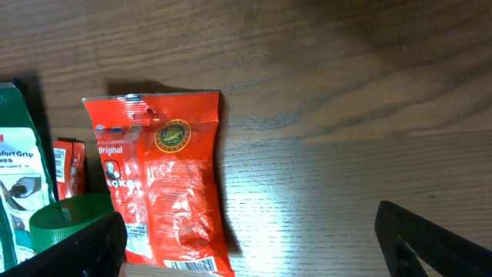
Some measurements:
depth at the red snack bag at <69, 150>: 24.1 centimeters
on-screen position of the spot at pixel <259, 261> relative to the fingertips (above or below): below
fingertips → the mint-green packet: 26.8 centimeters
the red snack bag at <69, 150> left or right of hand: left
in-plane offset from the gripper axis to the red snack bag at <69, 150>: left by 17.1 centimeters, then down by 4.0 centimeters
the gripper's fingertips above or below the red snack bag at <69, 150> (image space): below
